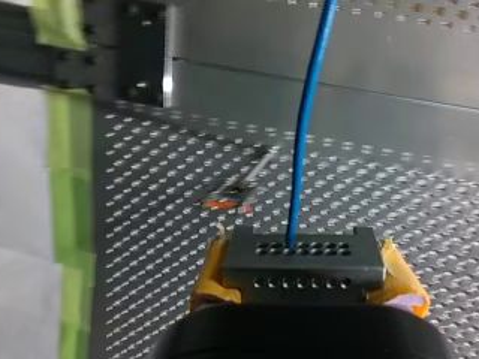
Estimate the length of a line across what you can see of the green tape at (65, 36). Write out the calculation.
Physical span ~ 4.9 cm
Edges: (35, 25), (81, 25)
Apparent span = 81 - 35 = 46 px
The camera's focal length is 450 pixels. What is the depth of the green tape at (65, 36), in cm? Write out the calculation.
Distance from the camera = focal length * physical span / apparent span = 450 * 4.9 / 46 = 47.9 cm
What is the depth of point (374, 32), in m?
0.42
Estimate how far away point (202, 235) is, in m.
0.51
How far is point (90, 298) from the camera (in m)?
0.56
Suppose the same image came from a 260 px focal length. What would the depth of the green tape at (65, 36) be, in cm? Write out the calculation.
Distance from the camera = focal length * physical span / apparent span = 260 * 4.9 / 46 = 27.7 cm
